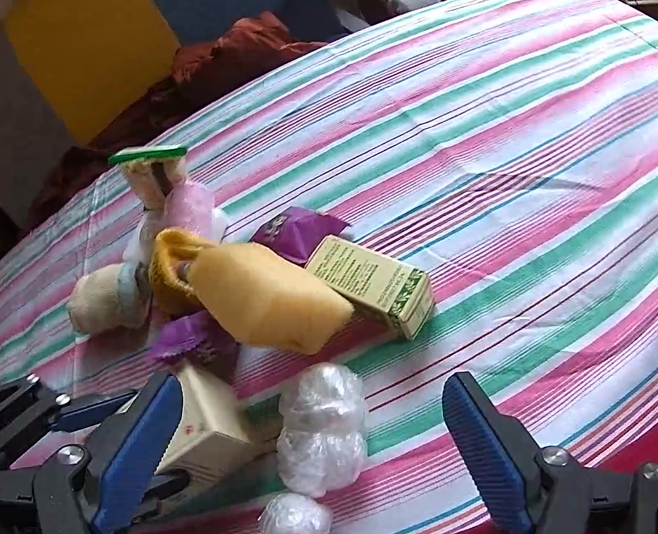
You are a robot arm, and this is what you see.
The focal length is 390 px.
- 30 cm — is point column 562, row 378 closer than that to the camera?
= Yep
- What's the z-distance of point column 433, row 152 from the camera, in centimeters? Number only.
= 28.5
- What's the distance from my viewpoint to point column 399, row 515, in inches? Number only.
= 6.5
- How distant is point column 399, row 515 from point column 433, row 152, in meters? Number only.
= 0.249
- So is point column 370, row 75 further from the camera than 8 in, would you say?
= Yep
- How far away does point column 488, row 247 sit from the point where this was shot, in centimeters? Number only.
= 22.8
